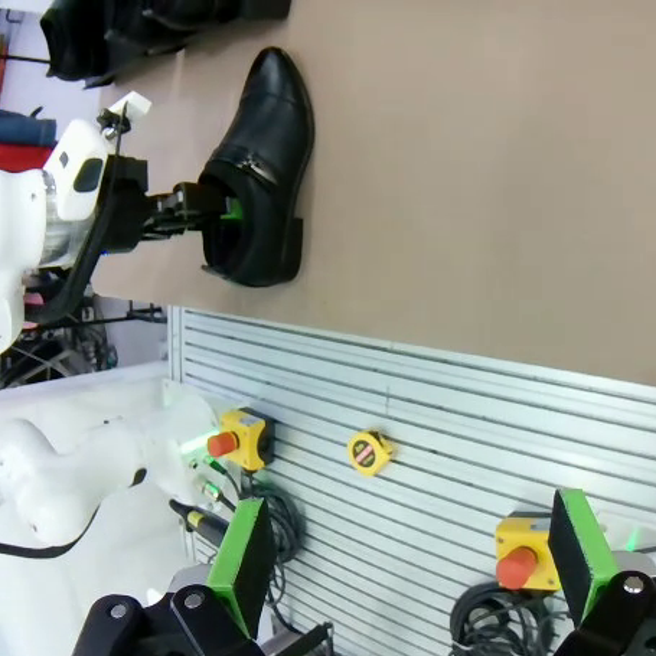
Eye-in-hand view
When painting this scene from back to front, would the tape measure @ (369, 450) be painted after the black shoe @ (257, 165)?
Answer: No.
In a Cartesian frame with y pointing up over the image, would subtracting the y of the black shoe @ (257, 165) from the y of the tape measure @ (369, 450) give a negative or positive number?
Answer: Negative.
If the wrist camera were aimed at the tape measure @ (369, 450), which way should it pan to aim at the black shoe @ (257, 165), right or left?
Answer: Left.
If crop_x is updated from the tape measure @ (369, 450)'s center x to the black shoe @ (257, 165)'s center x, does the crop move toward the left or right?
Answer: Left.
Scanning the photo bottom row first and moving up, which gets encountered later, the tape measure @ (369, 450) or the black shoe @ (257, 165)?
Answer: The black shoe.
